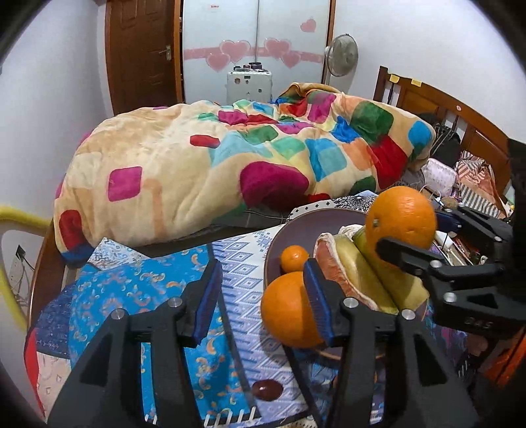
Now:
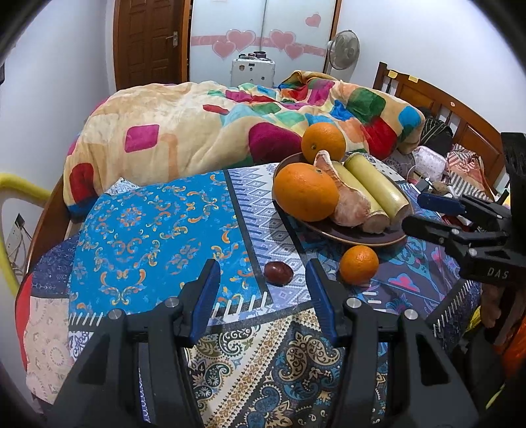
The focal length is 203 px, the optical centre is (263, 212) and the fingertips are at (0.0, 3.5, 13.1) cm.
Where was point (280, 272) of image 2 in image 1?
[269, 389]
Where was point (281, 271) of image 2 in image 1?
[270, 391]
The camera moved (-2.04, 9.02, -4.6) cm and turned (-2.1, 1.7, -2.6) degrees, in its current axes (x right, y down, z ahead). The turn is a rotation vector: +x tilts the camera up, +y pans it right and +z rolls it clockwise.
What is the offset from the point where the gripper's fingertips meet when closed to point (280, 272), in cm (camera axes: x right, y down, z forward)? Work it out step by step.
Match in image 1: (269, 389)
Lens distortion: too large to triangulate
Depth by eye ≈ 16.6 cm
Right of the camera ≈ 1.4 cm
Down from the camera ≈ 5.1 cm
Offset = (right, down, depth) - fingertips = (1.4, 5.1, 16.6) - (0.0, 3.5, 13.1) = (1.4, 1.6, 3.5) cm
Is that point where the fingertips would close? no
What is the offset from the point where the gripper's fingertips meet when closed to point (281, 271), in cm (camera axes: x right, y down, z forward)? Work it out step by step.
Match in image 1: (270, 391)
Lens distortion: too large to triangulate
Depth by eye ≈ 16.7 cm
Right of the camera = (x - centre x) * depth / focal length = (281 - 263) * 16.7 / 203 = 1.5 cm
Down from the camera = (y - centre y) * depth / focal length = (271 - 212) * 16.7 / 203 = 4.9 cm
Offset = (right, down, depth) - fingertips = (1.5, 4.9, 16.7) - (0.0, 3.5, 13.1) = (1.5, 1.4, 3.6) cm
Is that point where the fingertips would close? no
